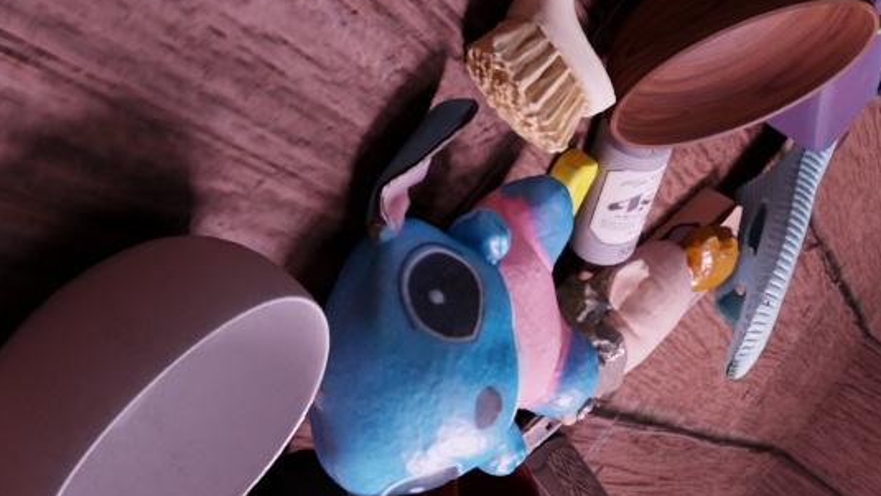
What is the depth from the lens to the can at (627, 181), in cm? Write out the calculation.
Opposite edges: (630, 143), (590, 265)
Actual span across the view ≈ 7.4 cm
Span in pixels = √((630 - 590)² + (265 - 143)²) = 128 px
Focal length ≈ 1510 px
Depth = focal length · actual span / span in pixels = 1510 · 7.4 / 128 = 87.3 cm
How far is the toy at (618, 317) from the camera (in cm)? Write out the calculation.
Opposite edges: (523, 430), (727, 226)
Actual span across the view ≈ 18.0 cm
Span in pixels = √((727 - 523)² + (430 - 226)²) = 288 px
Depth = focal length · actual span / span in pixels = 1510 · 18.0 / 288 = 94.4 cm
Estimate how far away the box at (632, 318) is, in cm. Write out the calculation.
Opposite edges: (739, 207), (523, 430)
Actual span across the view ≈ 22.9 cm
Span in pixels = √((739 - 523)² + (430 - 207)²) = 310 px
Depth = focal length · actual span / span in pixels = 1510 · 22.9 / 310 = 111.5 cm
